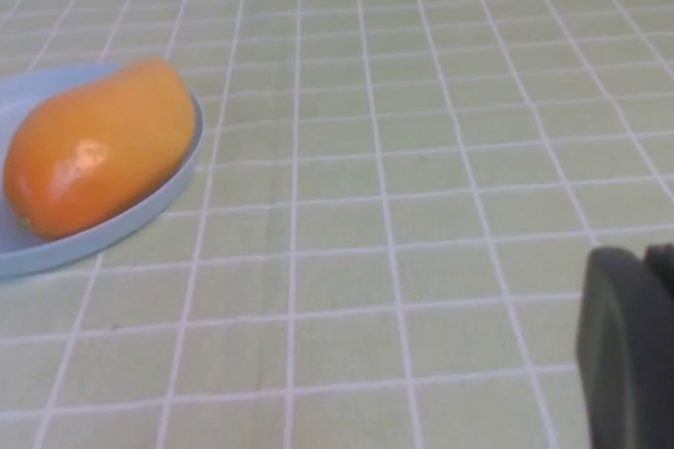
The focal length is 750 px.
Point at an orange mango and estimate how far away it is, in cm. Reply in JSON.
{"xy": [100, 147], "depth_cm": 38.2}
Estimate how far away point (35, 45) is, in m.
0.588
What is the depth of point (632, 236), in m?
0.374
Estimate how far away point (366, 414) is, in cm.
29.9
